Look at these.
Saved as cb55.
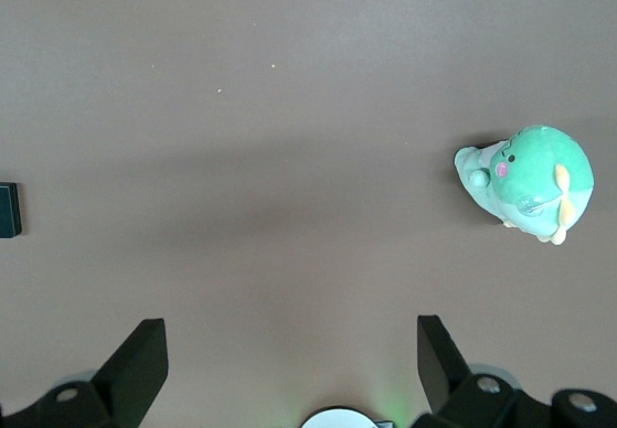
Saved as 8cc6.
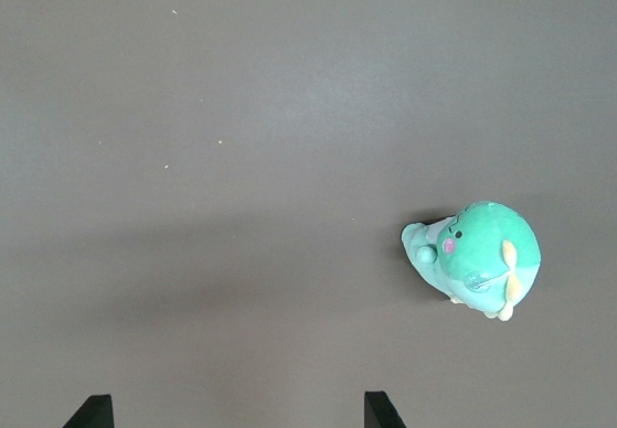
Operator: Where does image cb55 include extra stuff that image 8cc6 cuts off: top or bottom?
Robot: bottom
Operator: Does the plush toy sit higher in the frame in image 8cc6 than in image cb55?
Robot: no
